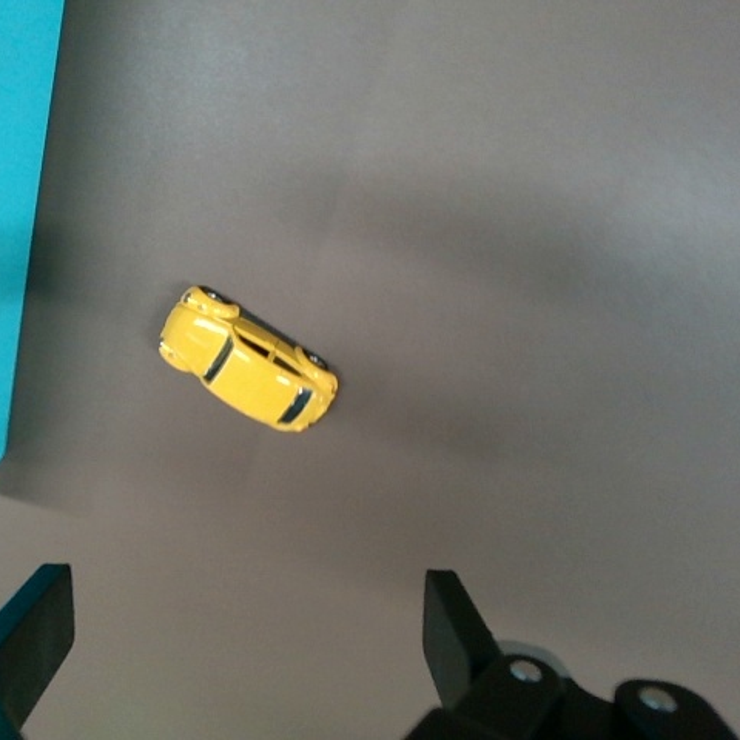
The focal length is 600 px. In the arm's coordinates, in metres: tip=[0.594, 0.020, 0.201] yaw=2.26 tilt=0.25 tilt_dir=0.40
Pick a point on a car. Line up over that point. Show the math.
Car: at (248, 380)
Where the gripper would land: (290, 386)
Error right in the picture: about -0.023 m
Error up in the picture: about 0.005 m
Picture right, in the arm's axes = (cos(yaw), sin(yaw)) = (cos(2.26), sin(2.26)) = (-0.636, 0.772)
Picture up, in the arm's axes = (-sin(yaw), cos(yaw)) = (-0.772, -0.636)
Move = error right * picture right + error up * picture up = -0.023 * (-0.636, 0.772) + 0.005 * (-0.772, -0.636) = (0.011, -0.021) m
New position = tip + move = (0.594, 0.020) + (0.011, -0.021) = (0.605, -0.001) m
Length of the move = sqrt(0.011^2 + (-0.021)^2) = 0.024 m
Lined up before moving (within 0.02 m)? 0.024 >= 0.02, so no
